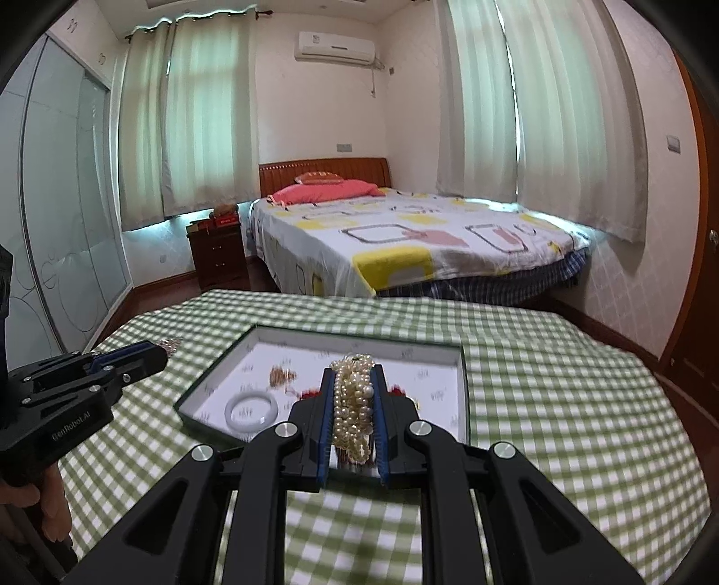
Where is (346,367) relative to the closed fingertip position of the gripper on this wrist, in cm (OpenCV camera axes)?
(-0.3, -0.7, 0.9)

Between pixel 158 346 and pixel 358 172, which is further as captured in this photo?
pixel 358 172

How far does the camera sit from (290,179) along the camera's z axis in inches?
92.94

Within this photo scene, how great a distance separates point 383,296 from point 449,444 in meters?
0.599

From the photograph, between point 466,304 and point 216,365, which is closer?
point 216,365

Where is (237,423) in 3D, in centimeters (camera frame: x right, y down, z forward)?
(-13.6, 13.7, 29.1)

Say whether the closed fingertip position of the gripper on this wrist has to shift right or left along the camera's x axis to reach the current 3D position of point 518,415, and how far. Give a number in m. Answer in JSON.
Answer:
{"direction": "right", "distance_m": 0.207}

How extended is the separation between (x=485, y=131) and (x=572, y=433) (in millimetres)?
1945

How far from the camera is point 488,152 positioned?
1489 mm

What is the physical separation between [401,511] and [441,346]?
229 millimetres

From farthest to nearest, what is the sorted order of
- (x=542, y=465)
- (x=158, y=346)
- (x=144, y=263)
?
(x=144, y=263)
(x=542, y=465)
(x=158, y=346)

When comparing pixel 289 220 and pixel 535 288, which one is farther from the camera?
pixel 289 220

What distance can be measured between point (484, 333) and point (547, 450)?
26.9cm

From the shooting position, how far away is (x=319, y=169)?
2454mm

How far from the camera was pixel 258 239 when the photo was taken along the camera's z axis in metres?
1.944

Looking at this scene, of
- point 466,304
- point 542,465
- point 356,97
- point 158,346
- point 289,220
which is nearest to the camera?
point 158,346

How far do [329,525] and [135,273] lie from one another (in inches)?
111.24

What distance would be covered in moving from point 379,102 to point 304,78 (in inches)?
34.48

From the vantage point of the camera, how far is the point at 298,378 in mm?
368

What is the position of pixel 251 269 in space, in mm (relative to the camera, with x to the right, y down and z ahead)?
(-900, -363, 2385)

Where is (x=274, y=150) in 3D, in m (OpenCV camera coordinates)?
(-0.722, -1.506, 2.239)

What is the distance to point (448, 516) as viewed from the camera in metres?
0.042

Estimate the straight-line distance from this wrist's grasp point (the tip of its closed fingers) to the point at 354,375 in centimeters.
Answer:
0.5

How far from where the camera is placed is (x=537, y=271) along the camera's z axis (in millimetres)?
930

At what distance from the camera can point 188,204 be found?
1985mm

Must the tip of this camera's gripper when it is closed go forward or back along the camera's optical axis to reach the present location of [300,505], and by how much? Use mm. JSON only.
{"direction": "forward", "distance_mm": 77}

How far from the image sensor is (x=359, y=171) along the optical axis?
2.634 meters
